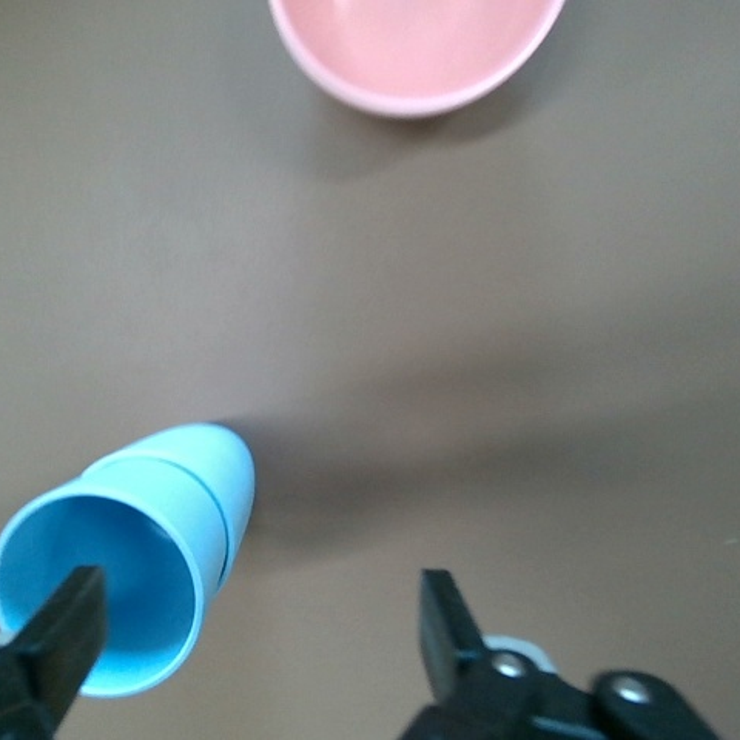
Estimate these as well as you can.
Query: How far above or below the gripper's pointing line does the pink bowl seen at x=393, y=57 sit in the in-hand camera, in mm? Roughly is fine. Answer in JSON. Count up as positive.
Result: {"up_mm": 204}
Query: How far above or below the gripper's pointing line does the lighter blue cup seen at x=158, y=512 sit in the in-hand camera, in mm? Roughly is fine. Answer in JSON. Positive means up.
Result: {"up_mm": 8}
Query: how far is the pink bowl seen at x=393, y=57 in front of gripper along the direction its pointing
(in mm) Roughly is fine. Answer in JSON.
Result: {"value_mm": 165}
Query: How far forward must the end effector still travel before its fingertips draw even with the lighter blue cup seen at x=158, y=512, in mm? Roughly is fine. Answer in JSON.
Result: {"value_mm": 38}
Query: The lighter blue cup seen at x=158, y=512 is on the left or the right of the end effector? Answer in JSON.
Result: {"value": "left"}
